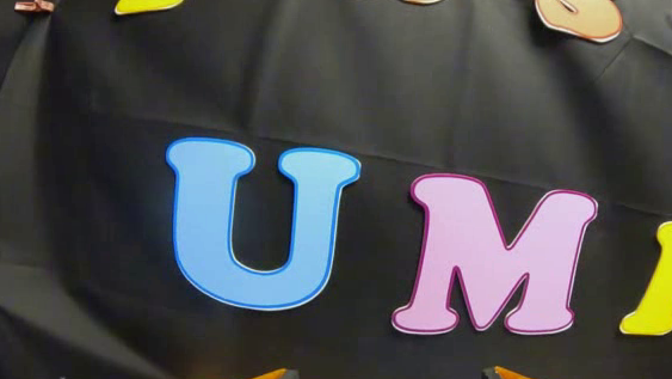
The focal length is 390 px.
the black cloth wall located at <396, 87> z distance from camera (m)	0.60
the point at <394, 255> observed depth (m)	0.59
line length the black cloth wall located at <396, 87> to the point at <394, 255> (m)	0.31
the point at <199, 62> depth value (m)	0.62
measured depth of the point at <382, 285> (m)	0.59
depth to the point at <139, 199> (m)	0.63
